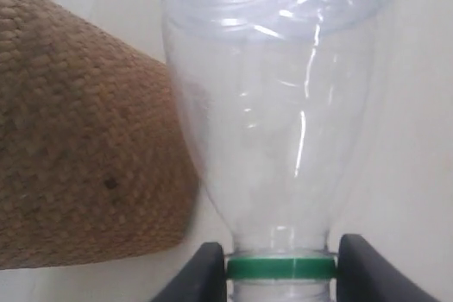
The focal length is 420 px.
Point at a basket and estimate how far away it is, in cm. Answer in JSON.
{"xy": [82, 147], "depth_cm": 27.6}
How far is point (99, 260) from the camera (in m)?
0.356
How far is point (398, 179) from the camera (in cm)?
31.2
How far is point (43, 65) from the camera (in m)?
0.245
